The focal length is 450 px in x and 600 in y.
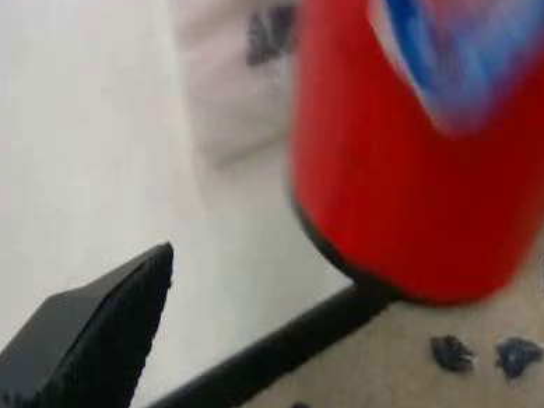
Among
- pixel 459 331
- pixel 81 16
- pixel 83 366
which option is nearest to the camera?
pixel 83 366

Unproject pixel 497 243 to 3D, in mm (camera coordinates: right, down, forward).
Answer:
(122, 16, 233)

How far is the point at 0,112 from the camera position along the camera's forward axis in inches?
14.86

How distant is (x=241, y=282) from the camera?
19.84 inches

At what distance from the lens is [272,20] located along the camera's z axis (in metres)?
0.439

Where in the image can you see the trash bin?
[437, 183]

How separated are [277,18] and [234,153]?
0.103 metres

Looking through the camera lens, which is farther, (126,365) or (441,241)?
(441,241)

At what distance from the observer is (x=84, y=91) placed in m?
0.399

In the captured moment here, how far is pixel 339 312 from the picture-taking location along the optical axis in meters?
0.571

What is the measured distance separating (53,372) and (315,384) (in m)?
0.480

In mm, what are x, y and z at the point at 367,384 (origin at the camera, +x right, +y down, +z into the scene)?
(113, 160, 516)

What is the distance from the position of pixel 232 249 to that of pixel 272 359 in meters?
0.119

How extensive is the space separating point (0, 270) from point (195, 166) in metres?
0.174

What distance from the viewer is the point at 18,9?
1.215ft

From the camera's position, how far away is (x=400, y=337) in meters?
0.561

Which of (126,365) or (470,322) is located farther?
(470,322)

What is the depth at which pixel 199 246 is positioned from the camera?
473mm
